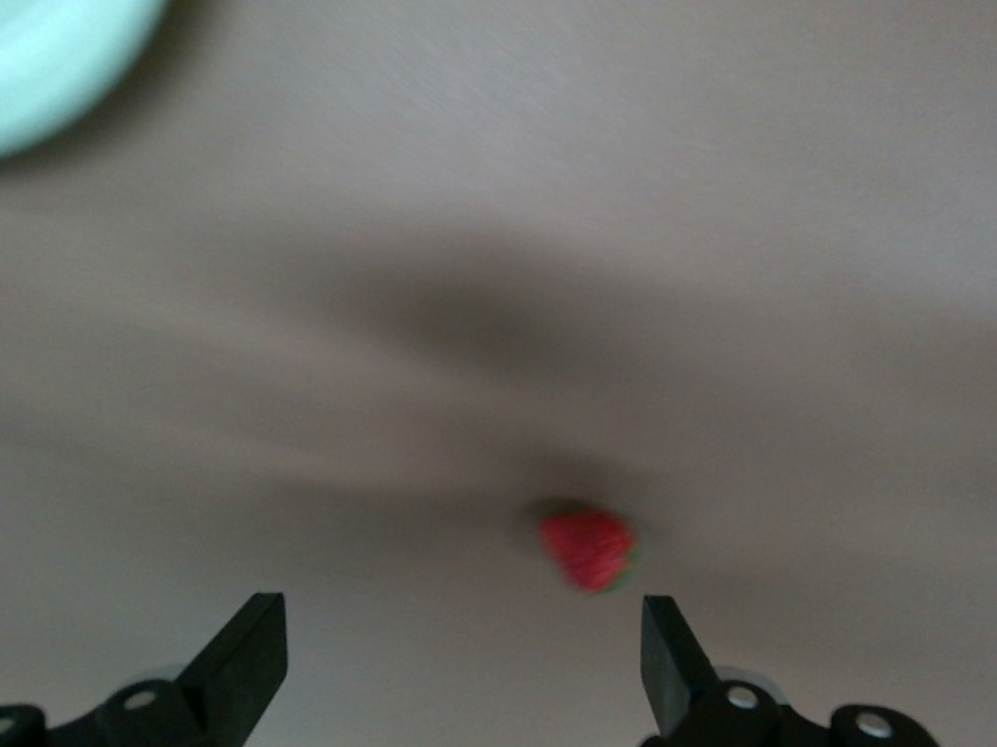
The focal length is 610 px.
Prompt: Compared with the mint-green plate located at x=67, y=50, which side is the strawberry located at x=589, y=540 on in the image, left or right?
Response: right

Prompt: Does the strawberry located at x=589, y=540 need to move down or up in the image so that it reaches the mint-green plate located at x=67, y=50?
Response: up

